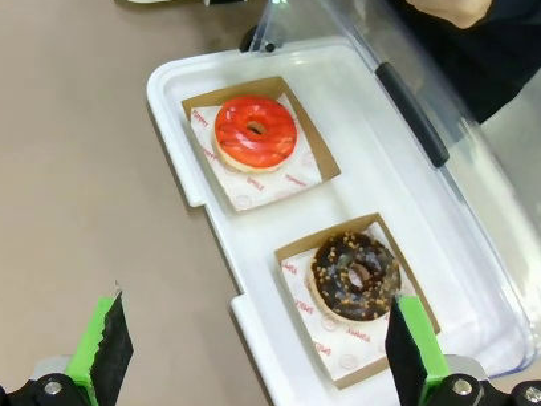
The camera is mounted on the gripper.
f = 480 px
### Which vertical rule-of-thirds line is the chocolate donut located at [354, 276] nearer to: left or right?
right

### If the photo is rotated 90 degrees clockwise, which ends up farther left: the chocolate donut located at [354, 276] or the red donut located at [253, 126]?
the chocolate donut

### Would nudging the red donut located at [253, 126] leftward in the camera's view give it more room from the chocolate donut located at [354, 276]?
yes

